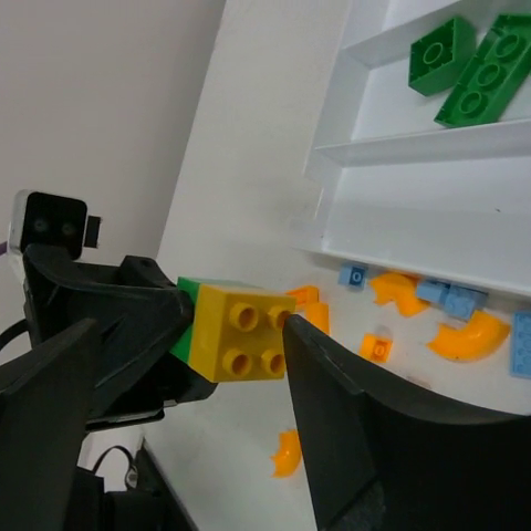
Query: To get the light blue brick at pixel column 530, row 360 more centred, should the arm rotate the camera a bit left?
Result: no
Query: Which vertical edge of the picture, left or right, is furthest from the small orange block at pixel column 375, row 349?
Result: left
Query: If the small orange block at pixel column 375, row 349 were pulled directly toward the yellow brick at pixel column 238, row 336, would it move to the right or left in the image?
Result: left
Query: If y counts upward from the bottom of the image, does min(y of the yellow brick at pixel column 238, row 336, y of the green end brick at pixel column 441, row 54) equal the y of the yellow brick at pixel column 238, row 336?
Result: yes
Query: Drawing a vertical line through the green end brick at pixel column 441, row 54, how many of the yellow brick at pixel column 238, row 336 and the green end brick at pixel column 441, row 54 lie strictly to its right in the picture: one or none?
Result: none
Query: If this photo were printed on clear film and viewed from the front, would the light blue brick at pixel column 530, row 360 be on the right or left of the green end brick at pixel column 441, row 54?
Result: right
